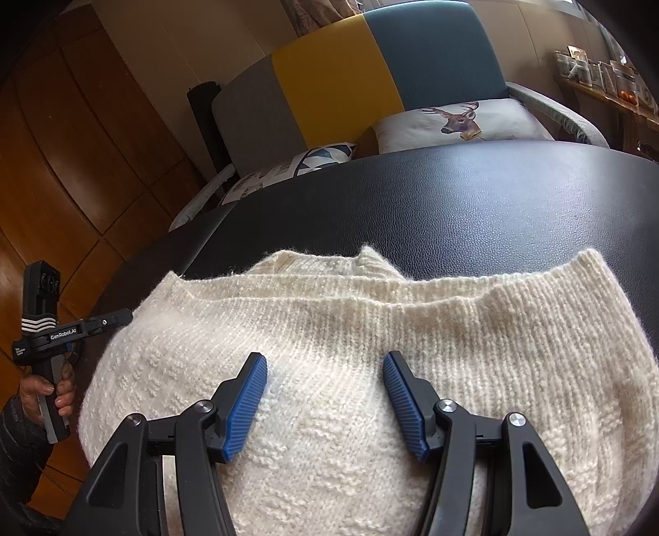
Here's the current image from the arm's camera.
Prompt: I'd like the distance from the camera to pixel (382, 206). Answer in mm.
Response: 248 mm

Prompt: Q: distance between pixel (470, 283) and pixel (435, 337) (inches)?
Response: 1.5 in

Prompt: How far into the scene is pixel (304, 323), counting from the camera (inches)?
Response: 5.6 in

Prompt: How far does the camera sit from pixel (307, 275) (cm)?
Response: 16.6 cm

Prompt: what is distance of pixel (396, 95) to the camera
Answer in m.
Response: 0.618 m

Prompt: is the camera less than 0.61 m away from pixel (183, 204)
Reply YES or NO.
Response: NO

